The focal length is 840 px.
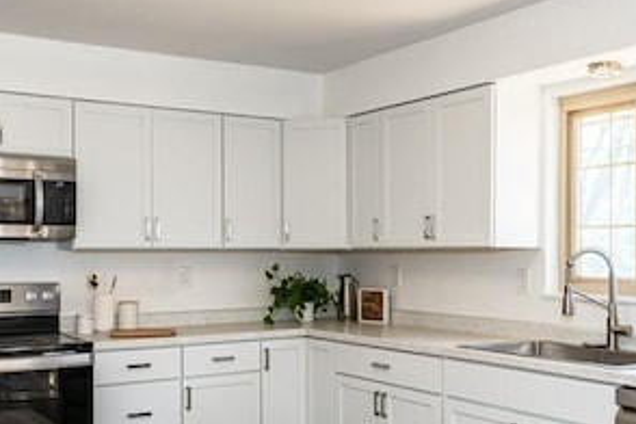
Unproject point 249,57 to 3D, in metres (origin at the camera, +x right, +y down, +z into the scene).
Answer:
(-0.38, -0.85, 4.69)

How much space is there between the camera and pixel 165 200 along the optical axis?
4519mm

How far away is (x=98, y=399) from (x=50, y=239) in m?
0.83

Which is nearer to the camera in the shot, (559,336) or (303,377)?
(559,336)

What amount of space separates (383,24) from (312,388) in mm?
1955

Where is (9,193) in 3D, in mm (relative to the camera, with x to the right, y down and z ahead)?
(-1475, -85, 3997)

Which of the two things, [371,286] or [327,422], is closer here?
[327,422]

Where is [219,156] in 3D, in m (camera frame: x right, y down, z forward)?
(-0.55, -0.31, 4.72)

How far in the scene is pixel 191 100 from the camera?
4675 mm

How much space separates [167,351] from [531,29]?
7.54 feet

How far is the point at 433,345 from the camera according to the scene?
147 inches

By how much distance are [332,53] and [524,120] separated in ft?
3.79

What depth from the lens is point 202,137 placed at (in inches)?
184

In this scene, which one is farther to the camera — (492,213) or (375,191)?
(375,191)

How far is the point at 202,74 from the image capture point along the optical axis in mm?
4728

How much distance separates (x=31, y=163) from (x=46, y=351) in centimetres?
92

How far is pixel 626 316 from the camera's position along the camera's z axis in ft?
11.7

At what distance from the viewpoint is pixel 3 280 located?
4.27 m

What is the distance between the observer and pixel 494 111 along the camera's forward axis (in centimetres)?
390

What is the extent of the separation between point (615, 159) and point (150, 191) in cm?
234

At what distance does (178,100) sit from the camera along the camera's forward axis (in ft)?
15.2
